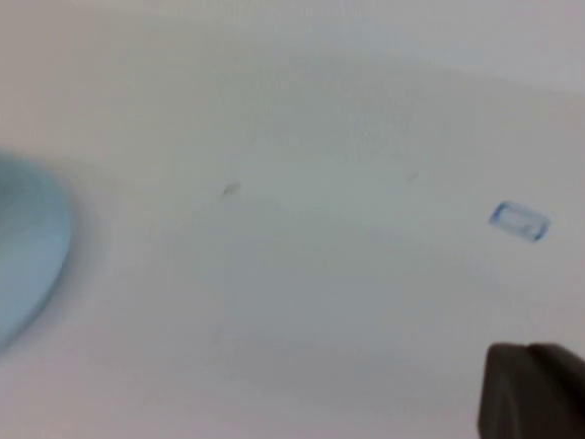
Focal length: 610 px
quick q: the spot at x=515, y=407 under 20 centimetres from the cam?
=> yes
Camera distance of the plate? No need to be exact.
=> 41 centimetres
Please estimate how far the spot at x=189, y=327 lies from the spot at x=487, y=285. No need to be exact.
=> 20 centimetres
